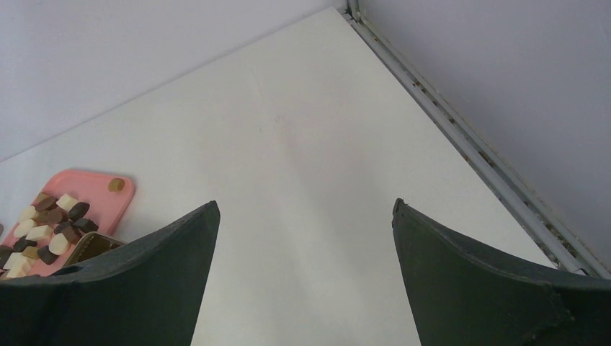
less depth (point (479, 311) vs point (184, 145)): point (479, 311)
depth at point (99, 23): 0.565 meters
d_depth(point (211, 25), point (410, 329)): 0.304 meters
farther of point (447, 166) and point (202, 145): point (202, 145)
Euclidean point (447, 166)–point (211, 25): 0.533 meters
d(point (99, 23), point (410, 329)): 0.704 meters
